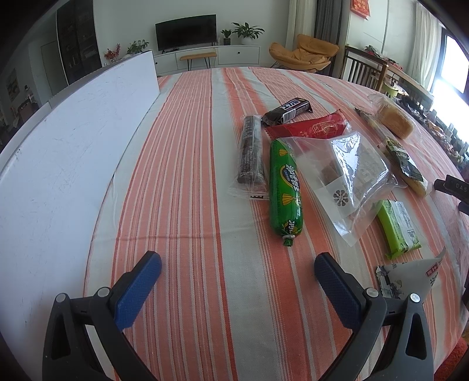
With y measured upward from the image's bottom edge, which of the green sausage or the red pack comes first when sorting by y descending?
the red pack
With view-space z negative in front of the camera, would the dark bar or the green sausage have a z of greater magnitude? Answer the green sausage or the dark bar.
the dark bar
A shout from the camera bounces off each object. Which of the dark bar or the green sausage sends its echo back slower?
the dark bar
